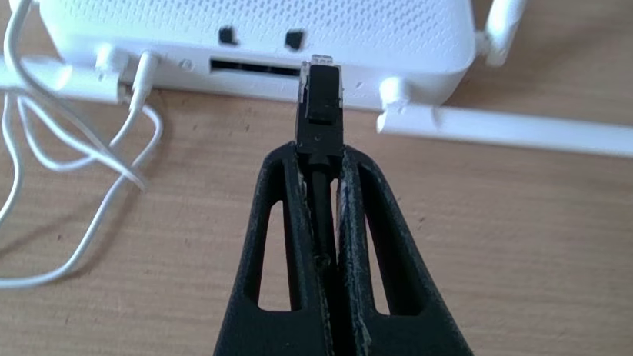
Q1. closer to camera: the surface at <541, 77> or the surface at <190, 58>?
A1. The surface at <190, 58>.

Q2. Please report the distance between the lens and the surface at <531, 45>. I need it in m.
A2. Roughly 0.288 m.

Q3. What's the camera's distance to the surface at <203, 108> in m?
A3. Roughly 0.234 m.

